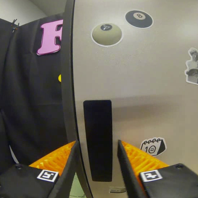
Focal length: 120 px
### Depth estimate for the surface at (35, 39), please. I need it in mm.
592 millimeters

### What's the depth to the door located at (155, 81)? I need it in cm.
13 centimeters

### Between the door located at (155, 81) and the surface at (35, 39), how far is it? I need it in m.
0.79 meters

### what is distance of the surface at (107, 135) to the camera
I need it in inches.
5 inches

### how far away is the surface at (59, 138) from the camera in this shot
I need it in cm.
63 centimeters

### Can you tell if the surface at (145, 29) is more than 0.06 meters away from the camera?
Yes

